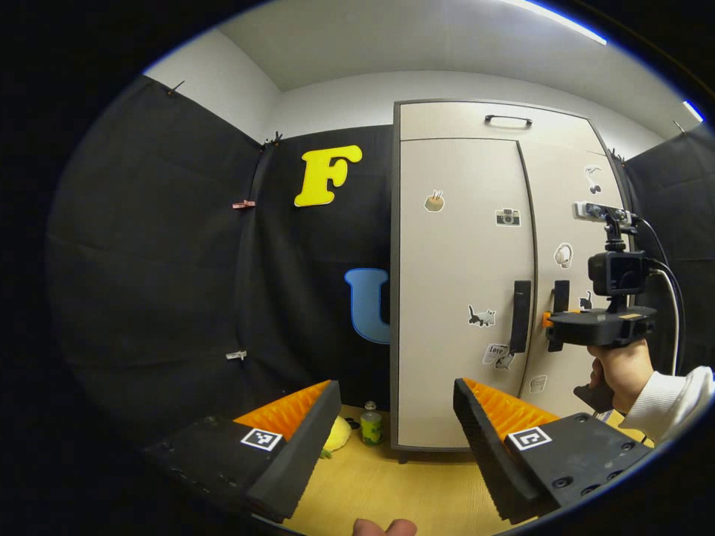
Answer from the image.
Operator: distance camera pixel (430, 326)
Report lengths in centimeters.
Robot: about 41.7cm
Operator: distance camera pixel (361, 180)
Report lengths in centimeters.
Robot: about 91.1cm
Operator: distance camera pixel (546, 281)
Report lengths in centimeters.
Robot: about 33.8cm
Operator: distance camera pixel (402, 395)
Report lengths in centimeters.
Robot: about 43.6cm
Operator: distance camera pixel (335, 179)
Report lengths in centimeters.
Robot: about 93.8cm
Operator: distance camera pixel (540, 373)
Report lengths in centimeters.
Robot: about 32.7cm
